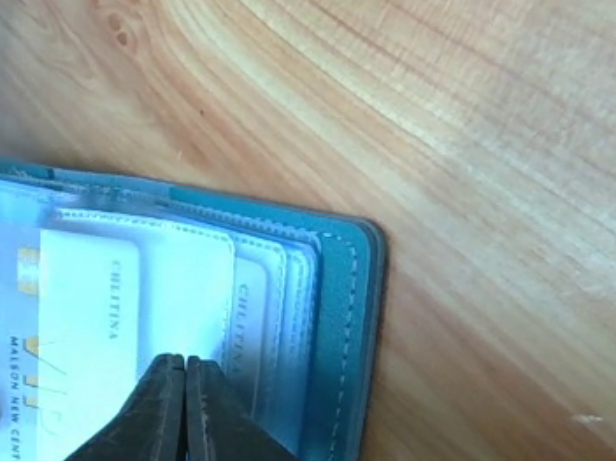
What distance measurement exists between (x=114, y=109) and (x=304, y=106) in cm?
6.5

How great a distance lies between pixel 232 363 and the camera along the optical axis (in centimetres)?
14.5

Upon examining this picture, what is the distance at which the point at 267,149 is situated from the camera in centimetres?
14.6

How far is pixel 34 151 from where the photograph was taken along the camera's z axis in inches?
8.57

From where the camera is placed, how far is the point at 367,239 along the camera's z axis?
126 mm

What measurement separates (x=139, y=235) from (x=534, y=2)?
8.8 cm

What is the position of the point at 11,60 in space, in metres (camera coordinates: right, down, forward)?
(-0.090, -0.052, 0.222)

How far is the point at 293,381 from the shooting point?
136mm

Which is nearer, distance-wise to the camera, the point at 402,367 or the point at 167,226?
the point at 402,367

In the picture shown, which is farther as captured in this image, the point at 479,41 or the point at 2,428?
the point at 2,428

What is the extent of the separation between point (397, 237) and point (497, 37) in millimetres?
33

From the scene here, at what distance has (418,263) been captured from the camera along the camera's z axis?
12.4cm

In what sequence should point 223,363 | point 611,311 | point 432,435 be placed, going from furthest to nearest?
point 223,363, point 432,435, point 611,311

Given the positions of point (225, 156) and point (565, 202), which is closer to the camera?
point (565, 202)

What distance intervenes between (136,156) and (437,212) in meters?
0.086

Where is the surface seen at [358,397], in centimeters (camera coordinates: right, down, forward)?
(0.8, 2.9, 13.0)

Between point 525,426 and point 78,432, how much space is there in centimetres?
10.2

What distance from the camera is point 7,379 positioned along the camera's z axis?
170 mm

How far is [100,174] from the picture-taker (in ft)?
0.591

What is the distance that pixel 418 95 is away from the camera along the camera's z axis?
121 mm

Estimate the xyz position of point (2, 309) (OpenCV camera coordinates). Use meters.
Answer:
(-0.071, 0.018, 0.167)

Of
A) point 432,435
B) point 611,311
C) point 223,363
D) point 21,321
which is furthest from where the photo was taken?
point 21,321

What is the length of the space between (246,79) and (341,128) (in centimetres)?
2.6
